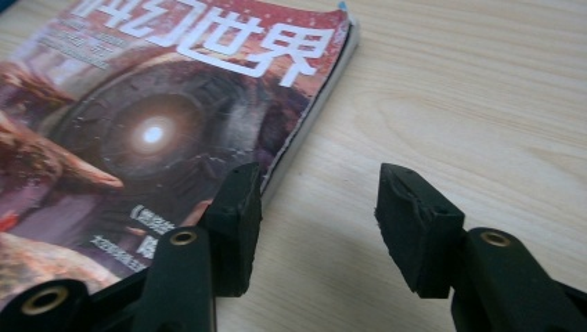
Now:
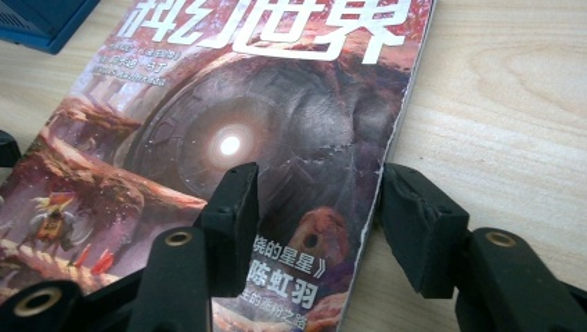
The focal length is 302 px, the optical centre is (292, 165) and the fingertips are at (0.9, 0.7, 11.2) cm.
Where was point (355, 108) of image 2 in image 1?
[263, 121]
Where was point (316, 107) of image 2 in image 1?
[233, 114]
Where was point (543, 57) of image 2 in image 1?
[404, 104]
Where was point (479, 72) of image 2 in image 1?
[357, 109]
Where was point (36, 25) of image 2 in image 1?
out of view
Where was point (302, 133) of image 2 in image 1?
[216, 134]
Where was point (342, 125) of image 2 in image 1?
[250, 133]
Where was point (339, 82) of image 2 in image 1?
[257, 97]
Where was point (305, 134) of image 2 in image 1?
[217, 136]
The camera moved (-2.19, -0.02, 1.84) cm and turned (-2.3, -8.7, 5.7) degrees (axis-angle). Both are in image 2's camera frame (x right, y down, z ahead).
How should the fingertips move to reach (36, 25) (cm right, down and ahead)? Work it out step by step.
Same point in image 1: out of view, so can't triangulate
Depth ≈ 19.7 cm
Right of the camera ≈ -16.9 cm
Down from the camera ≈ -9.2 cm
From the fingertips = (right, down, depth) - fingertips = (-16.9, -9.2, 19.7) - (0.9, 0.7, 11.2) = (-17.8, -9.9, 8.5) cm
Is that point where the fingertips would close? no
